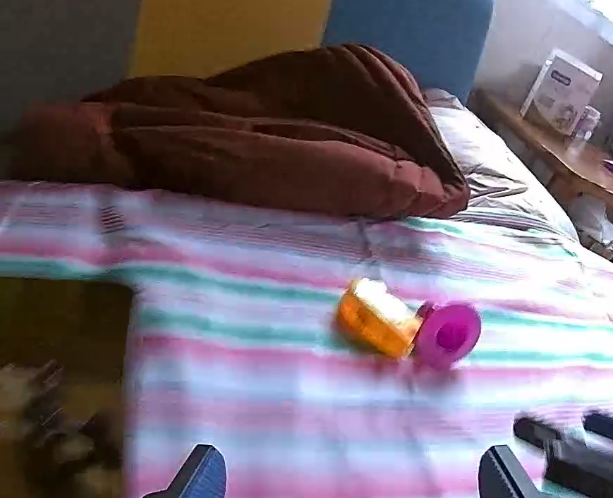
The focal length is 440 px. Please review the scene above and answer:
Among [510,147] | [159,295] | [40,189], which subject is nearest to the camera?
[159,295]

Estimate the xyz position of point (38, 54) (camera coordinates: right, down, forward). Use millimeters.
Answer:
(-571, -441, 733)

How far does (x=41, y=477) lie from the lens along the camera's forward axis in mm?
181

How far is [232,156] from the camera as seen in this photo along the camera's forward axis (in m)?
0.400

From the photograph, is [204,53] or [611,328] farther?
[204,53]

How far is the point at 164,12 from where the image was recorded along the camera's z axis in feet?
2.478

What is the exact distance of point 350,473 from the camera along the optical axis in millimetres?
232

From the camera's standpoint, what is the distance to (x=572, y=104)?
39.82 inches

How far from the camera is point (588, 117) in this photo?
1187 millimetres

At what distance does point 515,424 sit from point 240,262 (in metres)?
0.242

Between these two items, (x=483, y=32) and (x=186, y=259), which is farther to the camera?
(x=483, y=32)

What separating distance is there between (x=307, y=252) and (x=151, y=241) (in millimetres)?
137

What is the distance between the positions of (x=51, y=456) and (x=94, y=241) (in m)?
0.215

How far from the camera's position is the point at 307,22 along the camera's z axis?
2.677 feet

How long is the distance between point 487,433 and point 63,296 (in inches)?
12.10

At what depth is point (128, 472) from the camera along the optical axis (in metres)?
0.198

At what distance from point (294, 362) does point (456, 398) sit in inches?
5.01

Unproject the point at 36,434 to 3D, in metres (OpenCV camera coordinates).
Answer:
(-0.125, 0.075, 0.155)

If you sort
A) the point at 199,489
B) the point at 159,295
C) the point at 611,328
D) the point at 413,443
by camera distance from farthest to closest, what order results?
the point at 611,328, the point at 159,295, the point at 413,443, the point at 199,489

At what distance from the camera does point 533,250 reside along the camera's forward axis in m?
0.515

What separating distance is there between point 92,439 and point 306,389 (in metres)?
0.141

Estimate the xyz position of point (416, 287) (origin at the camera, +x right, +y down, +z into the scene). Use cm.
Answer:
(10.1, 3.4, 39.0)
